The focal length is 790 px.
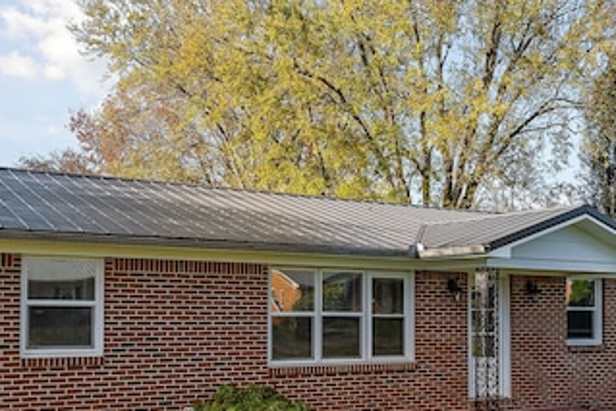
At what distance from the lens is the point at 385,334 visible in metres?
11.7

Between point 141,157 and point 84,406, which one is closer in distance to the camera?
point 84,406

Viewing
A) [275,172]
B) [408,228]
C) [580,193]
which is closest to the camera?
[408,228]

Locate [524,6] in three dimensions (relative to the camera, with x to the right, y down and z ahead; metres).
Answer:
(6.06, -5.52, 22.63)

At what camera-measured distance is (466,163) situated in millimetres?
23914

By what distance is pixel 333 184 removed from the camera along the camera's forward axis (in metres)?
23.6

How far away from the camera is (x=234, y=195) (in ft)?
44.6

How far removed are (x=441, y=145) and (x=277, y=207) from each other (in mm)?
11327

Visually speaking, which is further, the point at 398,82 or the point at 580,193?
the point at 580,193

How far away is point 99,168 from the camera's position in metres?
32.2

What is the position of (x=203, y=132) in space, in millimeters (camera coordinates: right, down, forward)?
(-3288, -2279, 25347)

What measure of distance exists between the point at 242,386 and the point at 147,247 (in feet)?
7.33

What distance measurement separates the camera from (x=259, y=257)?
10481 millimetres

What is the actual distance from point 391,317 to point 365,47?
43.4 feet

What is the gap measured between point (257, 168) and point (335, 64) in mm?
3718

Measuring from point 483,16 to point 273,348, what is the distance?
15345 mm

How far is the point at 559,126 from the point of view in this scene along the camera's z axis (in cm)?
2442

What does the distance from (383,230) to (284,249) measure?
2.71 m

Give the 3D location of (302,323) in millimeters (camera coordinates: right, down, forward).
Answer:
(-81, 1671, 11055)

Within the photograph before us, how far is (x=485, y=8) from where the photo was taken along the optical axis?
22946 millimetres

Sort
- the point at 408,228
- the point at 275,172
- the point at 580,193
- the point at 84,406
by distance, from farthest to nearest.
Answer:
the point at 580,193
the point at 275,172
the point at 408,228
the point at 84,406

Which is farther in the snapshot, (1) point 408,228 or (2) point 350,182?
(2) point 350,182

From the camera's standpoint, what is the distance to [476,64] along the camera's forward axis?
24.0 meters
